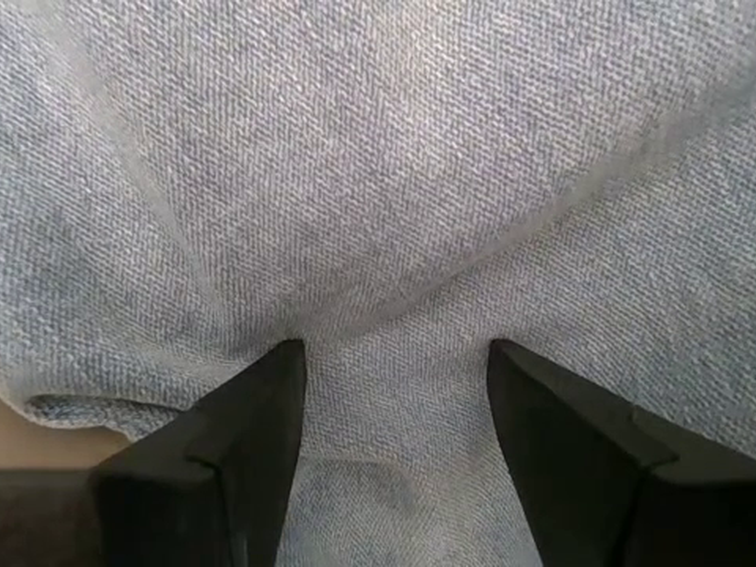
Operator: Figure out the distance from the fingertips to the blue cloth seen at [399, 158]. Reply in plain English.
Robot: The distance from the fingertips to the blue cloth seen at [399, 158] is 4.5 centimetres.
